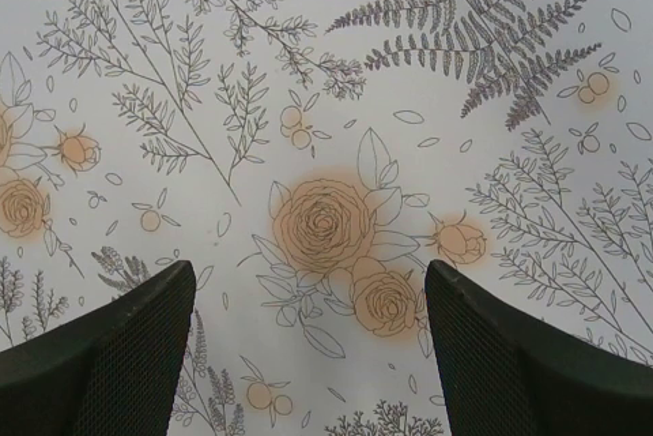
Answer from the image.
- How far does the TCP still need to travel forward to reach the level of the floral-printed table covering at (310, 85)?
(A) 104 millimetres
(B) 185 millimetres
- A
